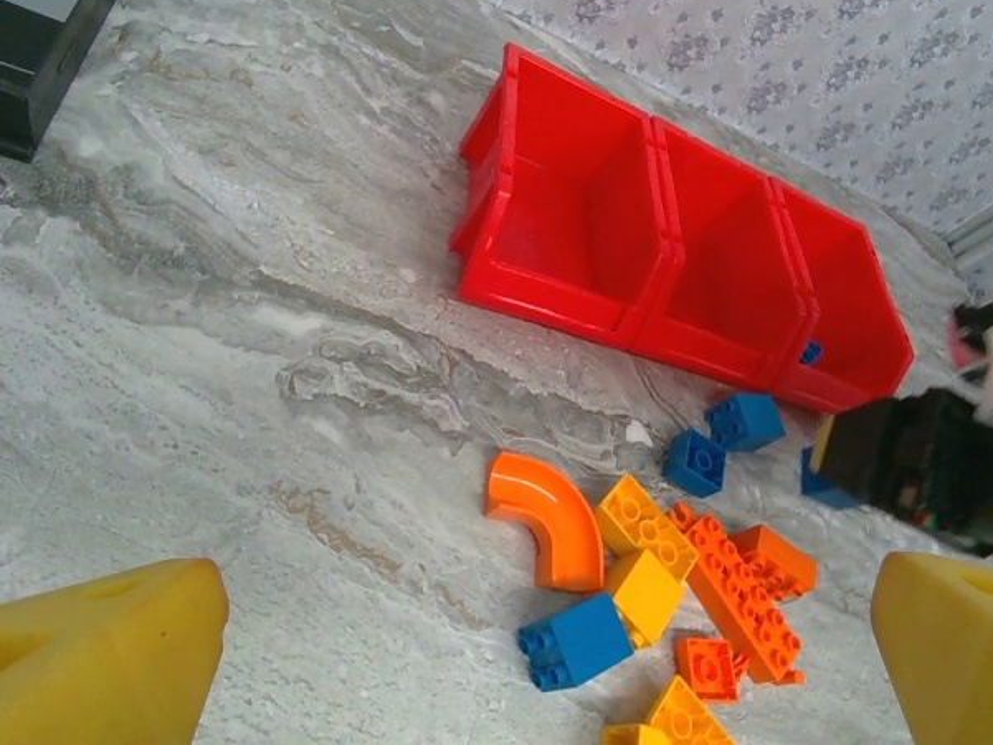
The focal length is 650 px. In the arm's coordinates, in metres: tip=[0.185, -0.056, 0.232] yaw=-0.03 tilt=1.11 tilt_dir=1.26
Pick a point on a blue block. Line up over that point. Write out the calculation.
Blue block: at (582, 641)
Spot straight below the gripper: (269, 711)
Error right in the picture ≈ 0.129 m
Error up in the picture ≈ 0.033 m
Picture right, in the arm's axes = (cos(yaw), sin(yaw)) = (cos(-0.03), sin(-0.03)) = (1.000, -0.030)
Picture up, in the arm's axes = (-sin(yaw), cos(yaw)) = (0.030, 1.000)
Move = error right · picture right + error up · picture up = 0.129 · (1.000, -0.030) + 0.033 · (0.030, 1.000) = (0.130, 0.029) m
Goal = tip + move = (0.185, -0.056) + (0.130, 0.029) = (0.315, -0.027) m
Distance to move = √(0.130² + 0.029²) = 0.133 m
Already lined up (within 0.02 m)? 0.133 ≥ 0.02, so no
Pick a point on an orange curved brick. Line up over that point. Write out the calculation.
Orange curved brick: at (526, 493)
Spot straight below the gripper: (269, 711)
Error right in the picture ≈ 0.106 m
Error up in the picture ≈ 0.107 m
Picture right, in the arm's axes = (cos(yaw), sin(yaw)) = (cos(-0.03), sin(-0.03)) = (1.000, -0.030)
Picture up, in the arm's axes = (-sin(yaw), cos(yaw)) = (0.030, 1.000)
Move = error right · picture right + error up · picture up = 0.106 · (1.000, -0.030) + 0.107 · (0.030, 1.000) = (0.109, 0.104) m
Goal = tip + move = (0.185, -0.056) + (0.109, 0.104) = (0.294, 0.048) m
Distance to move = √(0.109² + 0.104²) = 0.151 m
Already lined up (within 0.02 m)? 0.151 ≥ 0.02, so no
